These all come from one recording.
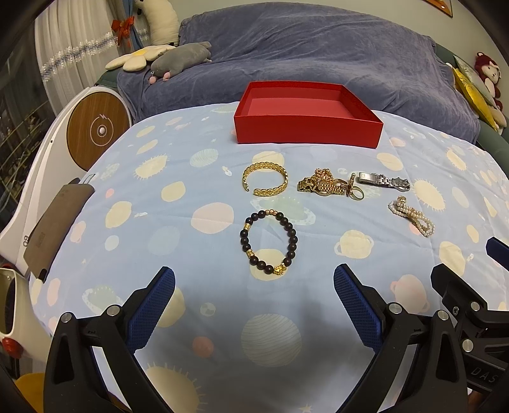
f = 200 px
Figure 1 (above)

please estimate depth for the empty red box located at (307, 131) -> The camera is separated from the empty red box located at (307, 131) by 27.4cm.
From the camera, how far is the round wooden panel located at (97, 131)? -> The round wooden panel located at (97, 131) is at a depth of 69.5cm.
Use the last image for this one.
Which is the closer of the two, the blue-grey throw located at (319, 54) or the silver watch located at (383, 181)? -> Comparing how far the blue-grey throw located at (319, 54) and the silver watch located at (383, 181) are from the camera, the nearer is the silver watch.
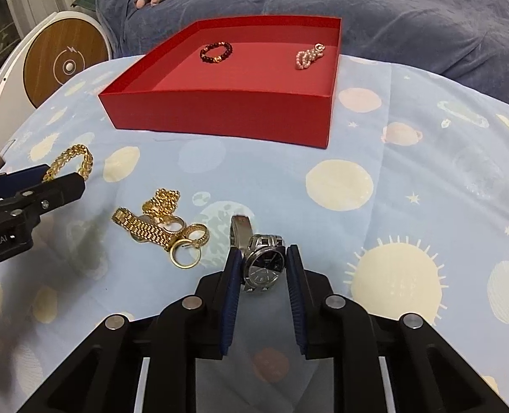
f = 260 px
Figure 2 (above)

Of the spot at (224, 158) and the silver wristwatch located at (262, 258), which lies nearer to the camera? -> Of the two, the spot at (224, 158) and the silver wristwatch located at (262, 258), the one nearest the camera is the silver wristwatch located at (262, 258).
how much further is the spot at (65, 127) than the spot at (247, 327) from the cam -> From the camera, the spot at (65, 127) is more distant than the spot at (247, 327) by 16.7cm.
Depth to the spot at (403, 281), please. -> From the lens, the spot at (403, 281) is about 13.4cm away.
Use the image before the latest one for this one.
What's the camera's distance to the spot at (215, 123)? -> From the lens, the spot at (215, 123) is about 37.1cm away.
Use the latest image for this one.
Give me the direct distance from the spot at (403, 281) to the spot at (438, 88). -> The actual distance between the spot at (403, 281) and the spot at (438, 88) is close to 24.6cm.
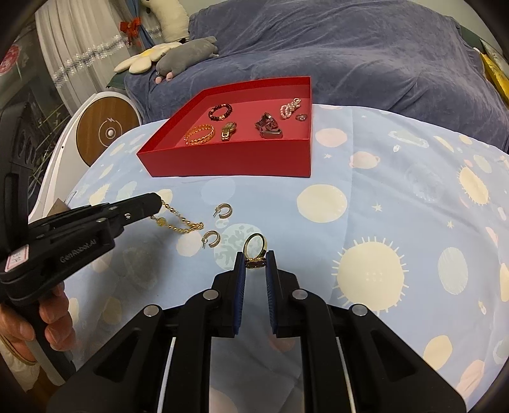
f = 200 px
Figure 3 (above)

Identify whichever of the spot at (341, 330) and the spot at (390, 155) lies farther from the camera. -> Of the spot at (341, 330) and the spot at (390, 155), the one farther from the camera is the spot at (390, 155).
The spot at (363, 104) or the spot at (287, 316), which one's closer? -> Depth-wise, of the spot at (287, 316) and the spot at (363, 104), the nearer is the spot at (287, 316).
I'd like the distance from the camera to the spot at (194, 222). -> The camera is separated from the spot at (194, 222) by 20.4cm.
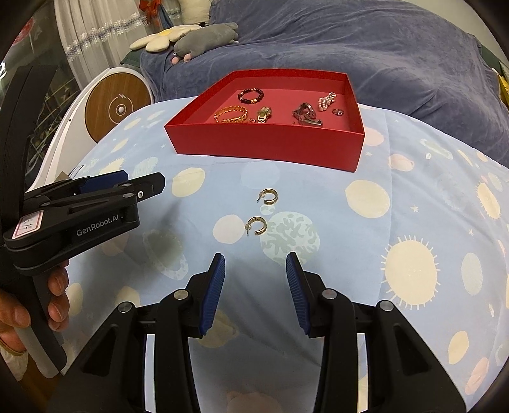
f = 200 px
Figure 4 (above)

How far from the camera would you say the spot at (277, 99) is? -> The spot at (277, 99) sits 32.4cm from the camera.
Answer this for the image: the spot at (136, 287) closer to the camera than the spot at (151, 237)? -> Yes
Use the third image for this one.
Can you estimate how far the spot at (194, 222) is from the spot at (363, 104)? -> The straight-line distance between the spot at (363, 104) and the spot at (194, 222) is 73.4cm.
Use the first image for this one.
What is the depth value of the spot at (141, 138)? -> In camera coordinates, the spot at (141, 138) has a depth of 38.8cm.
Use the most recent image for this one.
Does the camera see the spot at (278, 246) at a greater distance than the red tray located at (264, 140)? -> No
